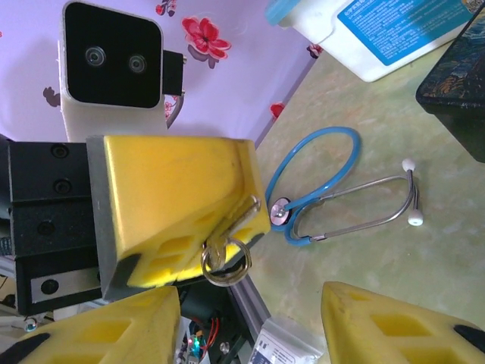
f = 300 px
the blue stethoscope at pixel (282,211) lateral side vs the fingertips:
right
gripper advance needed to reach the blue stethoscope at pixel (282,211):
30.2 cm
lateral correction for the padlock at pixel (216,252):
left
the padlock at pixel (216,252) vertical offset from gripper line, tool frame:
1.6 cm up
